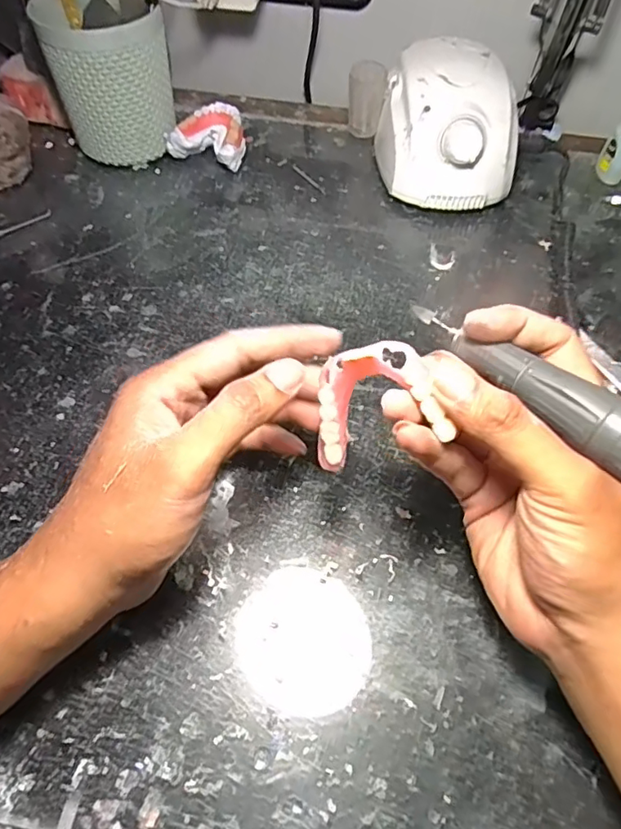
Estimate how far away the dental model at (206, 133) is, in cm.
48.4
